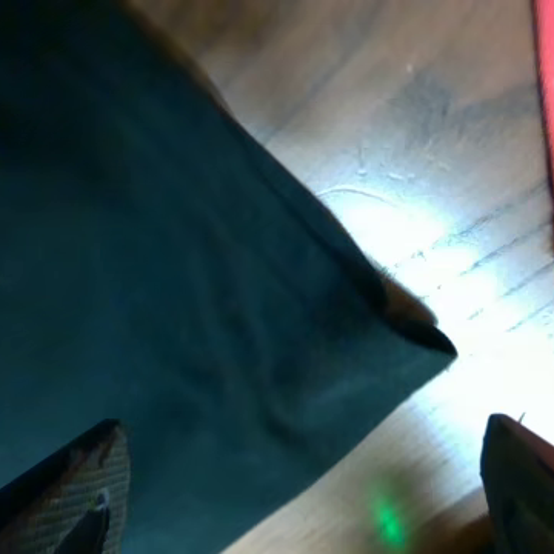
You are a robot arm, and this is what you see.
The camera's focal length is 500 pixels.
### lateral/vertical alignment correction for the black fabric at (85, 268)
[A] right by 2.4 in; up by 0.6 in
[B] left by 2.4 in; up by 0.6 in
B

